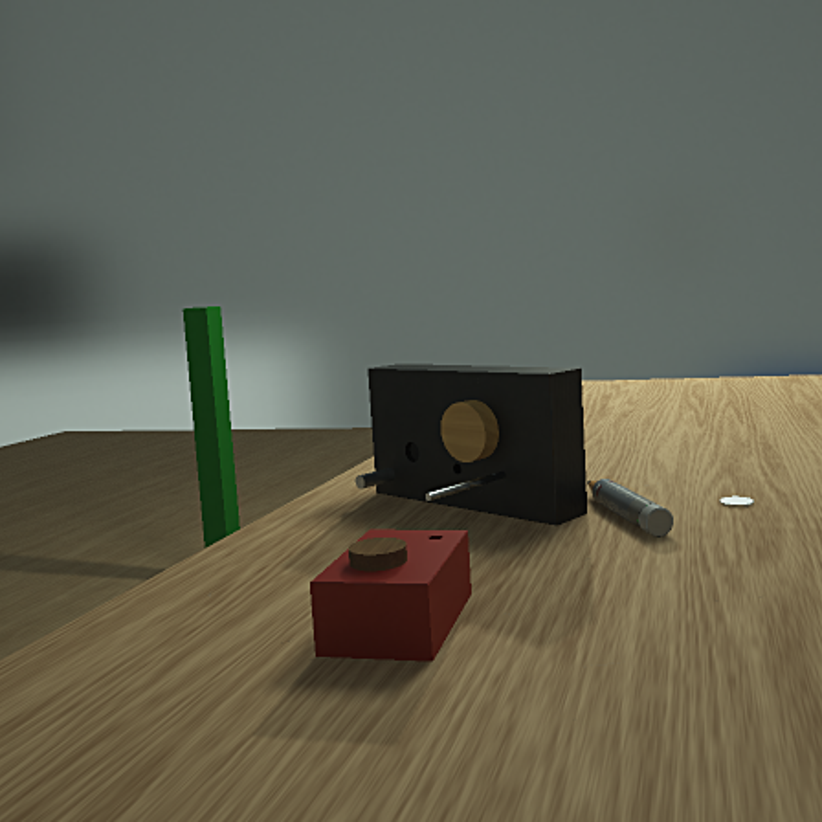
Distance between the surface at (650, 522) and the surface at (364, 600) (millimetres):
204
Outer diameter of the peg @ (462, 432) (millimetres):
39
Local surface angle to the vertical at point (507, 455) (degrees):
0
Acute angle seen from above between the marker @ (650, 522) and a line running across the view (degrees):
81
